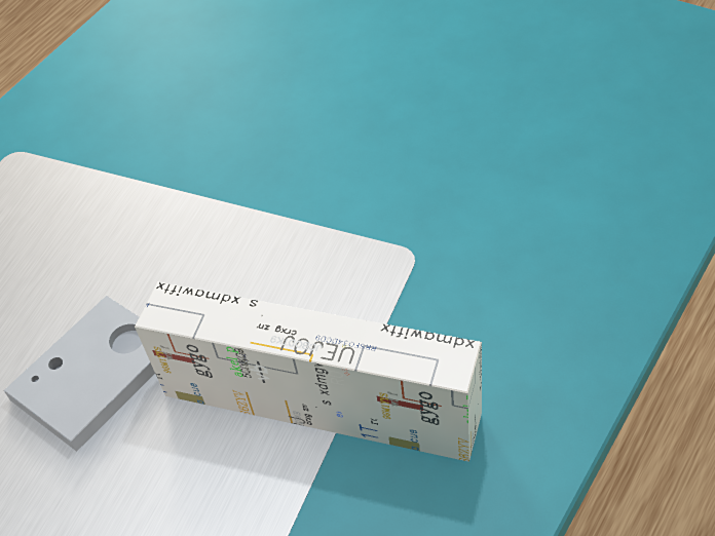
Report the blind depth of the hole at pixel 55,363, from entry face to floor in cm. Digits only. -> 1.1
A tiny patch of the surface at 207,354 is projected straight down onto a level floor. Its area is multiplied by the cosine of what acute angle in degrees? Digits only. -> 90
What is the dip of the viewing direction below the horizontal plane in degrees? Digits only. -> 51
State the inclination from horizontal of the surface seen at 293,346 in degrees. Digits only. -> 0
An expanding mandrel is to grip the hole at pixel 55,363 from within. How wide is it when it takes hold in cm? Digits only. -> 1.0
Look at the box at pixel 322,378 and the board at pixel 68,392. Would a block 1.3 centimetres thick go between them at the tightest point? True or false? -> false
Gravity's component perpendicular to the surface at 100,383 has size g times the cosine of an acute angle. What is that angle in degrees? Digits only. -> 0
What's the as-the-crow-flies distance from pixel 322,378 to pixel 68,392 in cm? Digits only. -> 19.4
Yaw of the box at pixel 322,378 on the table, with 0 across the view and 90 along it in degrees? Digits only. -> 16
